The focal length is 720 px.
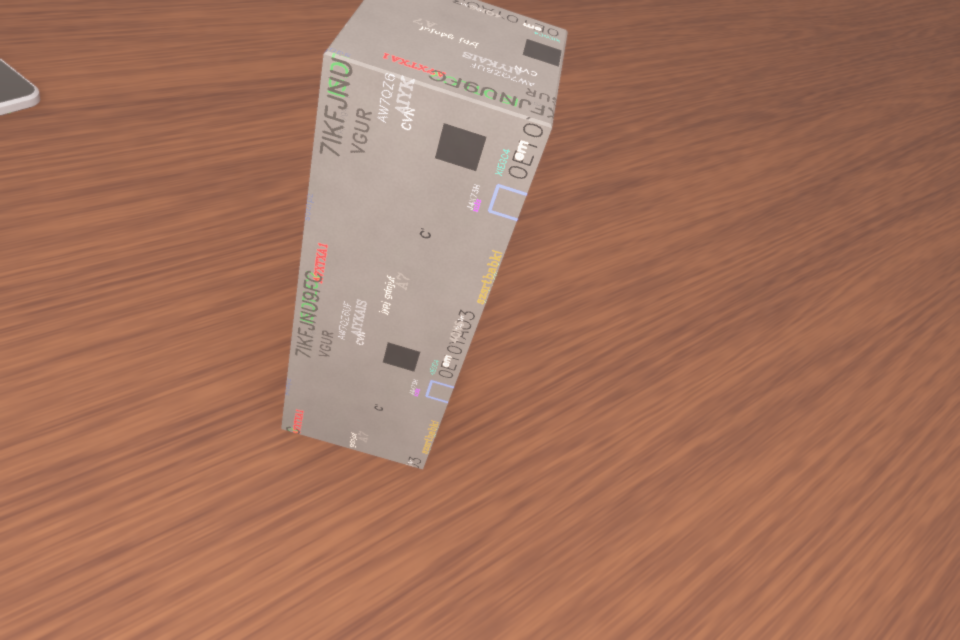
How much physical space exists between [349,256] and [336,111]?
5.7cm

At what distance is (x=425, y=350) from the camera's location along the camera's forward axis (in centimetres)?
28.7

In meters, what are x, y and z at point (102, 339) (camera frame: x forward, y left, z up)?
(0.349, 0.183, -0.009)

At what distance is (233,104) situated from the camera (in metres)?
0.511

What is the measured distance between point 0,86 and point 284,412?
0.992 feet

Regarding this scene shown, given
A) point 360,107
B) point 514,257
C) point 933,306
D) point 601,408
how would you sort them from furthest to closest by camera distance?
point 933,306, point 514,257, point 601,408, point 360,107

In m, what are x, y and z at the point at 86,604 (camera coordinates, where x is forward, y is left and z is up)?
(0.268, 0.147, -0.106)

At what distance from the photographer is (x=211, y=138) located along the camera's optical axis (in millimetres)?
478

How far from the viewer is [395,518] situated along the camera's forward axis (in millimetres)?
324

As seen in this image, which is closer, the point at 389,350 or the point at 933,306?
the point at 389,350

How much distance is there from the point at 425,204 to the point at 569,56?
537 mm

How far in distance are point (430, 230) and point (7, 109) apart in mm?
348

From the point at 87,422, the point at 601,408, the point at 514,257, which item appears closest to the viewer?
the point at 87,422

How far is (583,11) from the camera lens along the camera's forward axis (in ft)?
2.651

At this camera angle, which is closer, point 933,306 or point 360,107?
point 360,107

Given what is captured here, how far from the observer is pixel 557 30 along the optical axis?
0.859 feet

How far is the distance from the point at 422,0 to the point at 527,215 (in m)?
0.270

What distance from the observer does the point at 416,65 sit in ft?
0.709

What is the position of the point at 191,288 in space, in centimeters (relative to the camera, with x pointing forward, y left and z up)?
(38.5, 15.5, 1.7)

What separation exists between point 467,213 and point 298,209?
0.794 feet

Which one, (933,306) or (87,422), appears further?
(933,306)

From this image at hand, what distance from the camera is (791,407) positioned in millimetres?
444

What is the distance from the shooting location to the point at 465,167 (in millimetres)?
227
